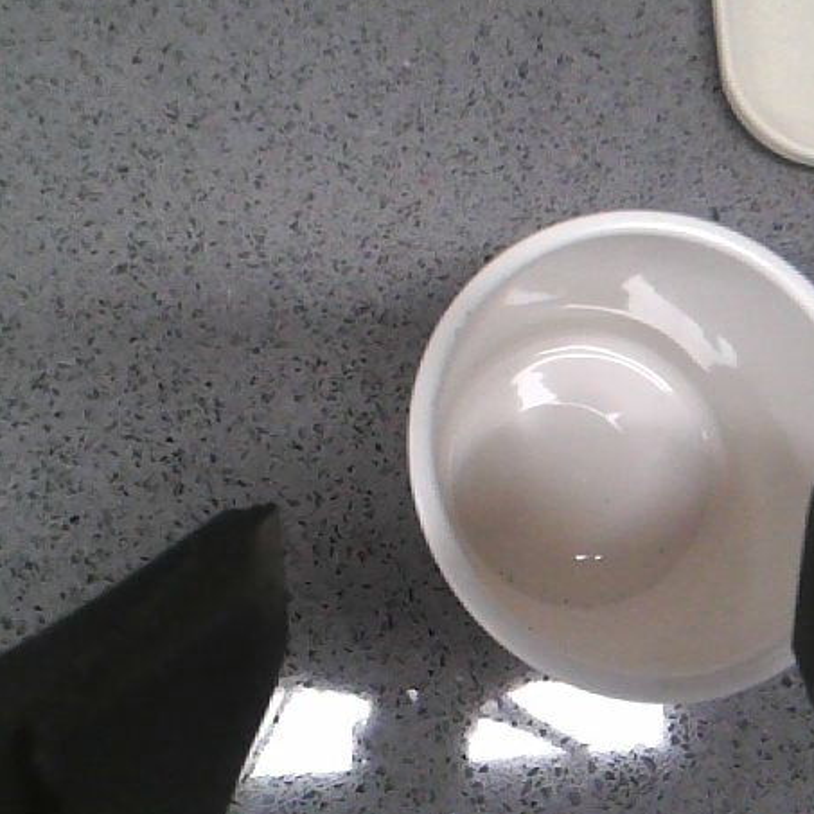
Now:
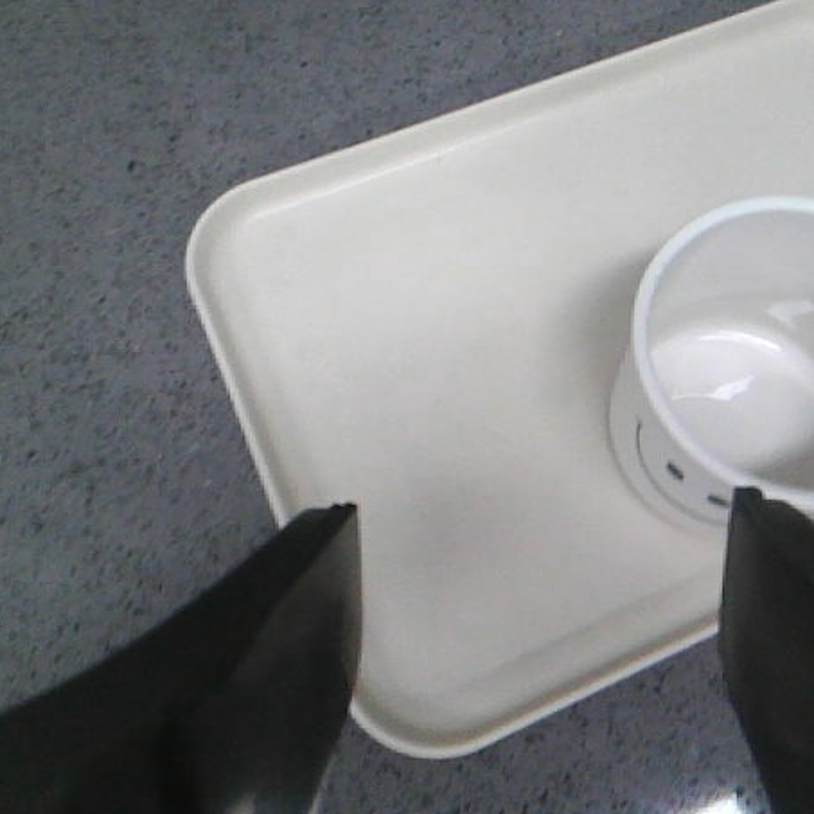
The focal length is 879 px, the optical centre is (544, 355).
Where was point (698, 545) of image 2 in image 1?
out of view
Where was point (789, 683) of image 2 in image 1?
on the gripper
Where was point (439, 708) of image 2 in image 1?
[802, 124]
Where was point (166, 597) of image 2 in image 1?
out of view
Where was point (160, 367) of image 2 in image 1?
out of view
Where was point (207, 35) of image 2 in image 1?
out of view
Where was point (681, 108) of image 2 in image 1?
out of view
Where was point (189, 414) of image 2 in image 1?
out of view
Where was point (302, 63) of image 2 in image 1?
out of view
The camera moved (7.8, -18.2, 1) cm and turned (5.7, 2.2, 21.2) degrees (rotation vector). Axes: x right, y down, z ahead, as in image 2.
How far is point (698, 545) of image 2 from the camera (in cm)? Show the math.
Match in image 1: out of view, so can't triangulate
Depth ≈ 30.7 cm
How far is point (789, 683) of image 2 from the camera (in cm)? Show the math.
Match in image 1: it moves with the camera, so can't triangulate
Depth ≈ 9.6 cm
